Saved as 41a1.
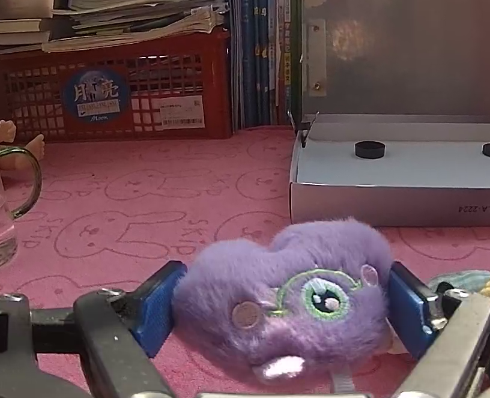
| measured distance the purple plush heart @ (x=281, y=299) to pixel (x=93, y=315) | 5.3 centimeters |
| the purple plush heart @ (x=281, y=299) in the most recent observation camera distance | 12.3 centimeters |
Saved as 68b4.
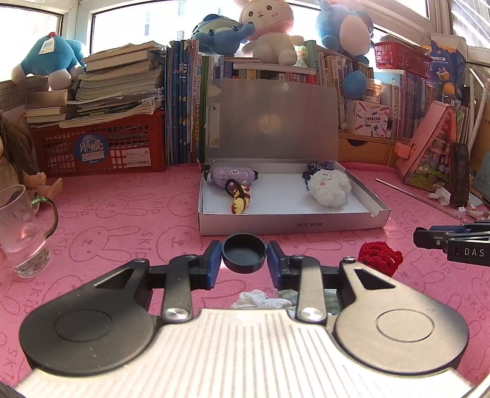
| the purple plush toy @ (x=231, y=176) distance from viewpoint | 40.4 centimeters |
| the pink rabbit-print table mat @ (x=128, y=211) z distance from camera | 34.3 centimeters |
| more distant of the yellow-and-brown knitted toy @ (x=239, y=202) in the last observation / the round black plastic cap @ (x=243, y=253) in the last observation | the yellow-and-brown knitted toy |
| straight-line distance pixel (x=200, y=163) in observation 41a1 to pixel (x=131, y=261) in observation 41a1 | 20.5 centimeters |
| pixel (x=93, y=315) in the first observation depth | 9.2 centimeters |
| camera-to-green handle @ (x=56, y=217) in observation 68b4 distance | 23.6 centimeters |
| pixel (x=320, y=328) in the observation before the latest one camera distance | 11.8 centimeters |
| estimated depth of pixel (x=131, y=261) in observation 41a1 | 31.8 centimeters |
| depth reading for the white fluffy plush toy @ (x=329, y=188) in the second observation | 37.2 centimeters |
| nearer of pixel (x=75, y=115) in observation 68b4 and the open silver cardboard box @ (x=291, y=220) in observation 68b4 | the open silver cardboard box @ (x=291, y=220) in observation 68b4 |
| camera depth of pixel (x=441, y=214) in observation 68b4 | 37.4 centimeters |
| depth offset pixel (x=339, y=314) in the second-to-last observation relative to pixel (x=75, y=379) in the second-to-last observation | -8.8 centimeters |
